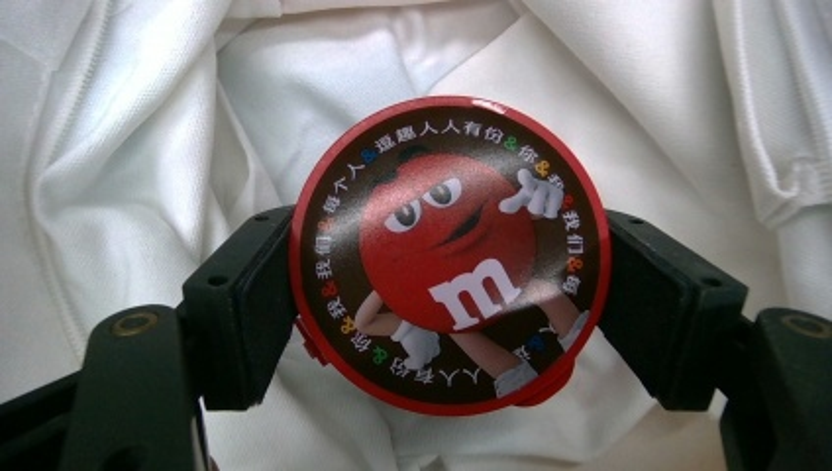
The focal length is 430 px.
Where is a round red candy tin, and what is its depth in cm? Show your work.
Pixel: (448, 244)
Opposite edges: (291, 256), (609, 256)
Size in pixels = 609 − 291 = 318 px
Actual size ≈ 6.5 cm
Distance = focal length × actual size / size in pixels = 430 × 6.5 / 318 = 8.8 cm
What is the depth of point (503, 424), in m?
0.133
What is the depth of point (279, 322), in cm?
8.5
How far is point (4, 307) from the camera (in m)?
0.104
